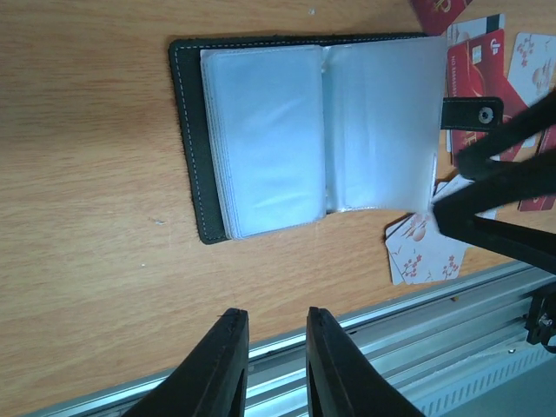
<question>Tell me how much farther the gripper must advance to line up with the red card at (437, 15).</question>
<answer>17.2 cm</answer>
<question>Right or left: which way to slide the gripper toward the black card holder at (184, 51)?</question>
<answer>left</answer>
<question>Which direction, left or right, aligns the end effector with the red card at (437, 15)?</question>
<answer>right</answer>
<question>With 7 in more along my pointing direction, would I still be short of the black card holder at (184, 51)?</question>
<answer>no</answer>
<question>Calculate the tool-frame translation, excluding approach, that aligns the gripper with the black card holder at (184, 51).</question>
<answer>left 4.4 cm / up 6.8 cm</answer>
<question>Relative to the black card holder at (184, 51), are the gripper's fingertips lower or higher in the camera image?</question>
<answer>lower</answer>
